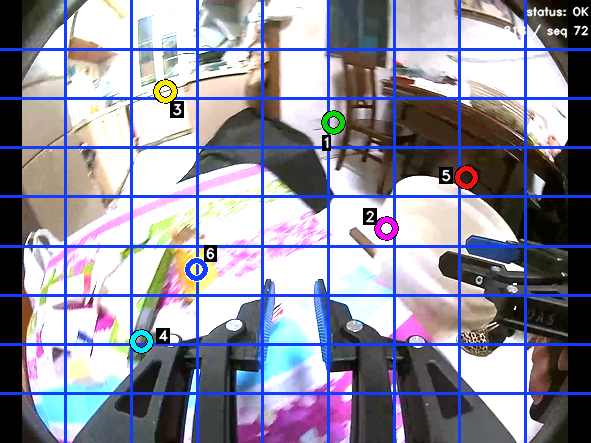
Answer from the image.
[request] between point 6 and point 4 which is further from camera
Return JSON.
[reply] {"value": "point 6"}
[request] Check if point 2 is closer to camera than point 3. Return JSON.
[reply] {"value": true}
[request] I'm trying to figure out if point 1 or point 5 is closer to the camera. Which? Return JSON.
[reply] {"value": "point 5"}
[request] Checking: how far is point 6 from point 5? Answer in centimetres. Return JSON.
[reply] {"value_cm": 124.0}
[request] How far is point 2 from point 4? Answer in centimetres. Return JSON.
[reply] {"value_cm": 30.9}
